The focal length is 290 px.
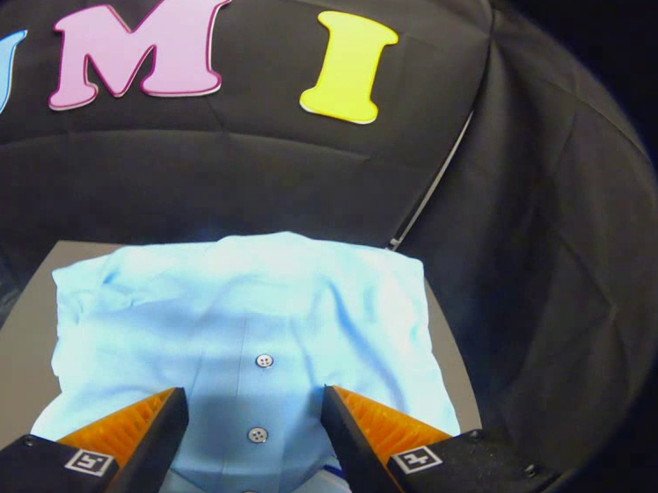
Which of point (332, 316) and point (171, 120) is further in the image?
point (171, 120)

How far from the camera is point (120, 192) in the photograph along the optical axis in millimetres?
489

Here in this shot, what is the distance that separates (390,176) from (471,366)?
57.5 cm

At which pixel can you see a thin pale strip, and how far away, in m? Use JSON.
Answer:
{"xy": [418, 209], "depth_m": 0.769}

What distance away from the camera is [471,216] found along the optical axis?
642 mm

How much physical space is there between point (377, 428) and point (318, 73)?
0.588m

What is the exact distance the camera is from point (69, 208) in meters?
0.455

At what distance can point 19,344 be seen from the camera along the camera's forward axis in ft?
0.307

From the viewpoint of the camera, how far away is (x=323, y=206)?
68.0cm

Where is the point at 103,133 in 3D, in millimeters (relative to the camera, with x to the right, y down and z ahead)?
(-412, -277, 394)

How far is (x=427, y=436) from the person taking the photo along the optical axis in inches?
3.50

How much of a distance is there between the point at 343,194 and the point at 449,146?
31.5 centimetres

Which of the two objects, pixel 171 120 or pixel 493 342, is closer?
pixel 171 120

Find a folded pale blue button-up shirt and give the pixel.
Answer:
(251, 316)

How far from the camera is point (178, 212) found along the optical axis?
57.0cm

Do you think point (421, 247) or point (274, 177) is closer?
point (274, 177)

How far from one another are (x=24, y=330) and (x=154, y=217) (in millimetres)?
511

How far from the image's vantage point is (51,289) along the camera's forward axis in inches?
5.57

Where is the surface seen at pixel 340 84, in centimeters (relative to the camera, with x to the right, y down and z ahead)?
(4.6, -36.3, 48.4)

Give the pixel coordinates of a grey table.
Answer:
(10, 379)
